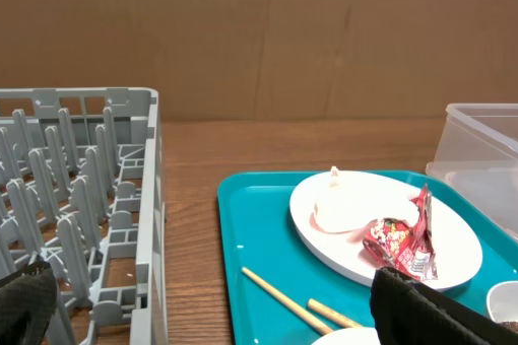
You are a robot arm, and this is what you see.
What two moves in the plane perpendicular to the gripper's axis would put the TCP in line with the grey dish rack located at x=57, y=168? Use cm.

Left 17.8cm, down 9.6cm

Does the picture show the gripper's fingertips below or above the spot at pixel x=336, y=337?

Above

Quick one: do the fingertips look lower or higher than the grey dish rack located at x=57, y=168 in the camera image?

Lower

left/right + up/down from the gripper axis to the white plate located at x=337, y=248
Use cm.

Right 12.4cm, down 15.1cm

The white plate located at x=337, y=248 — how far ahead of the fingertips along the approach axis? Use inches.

7.5in

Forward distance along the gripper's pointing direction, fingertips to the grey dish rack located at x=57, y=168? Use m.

0.259m

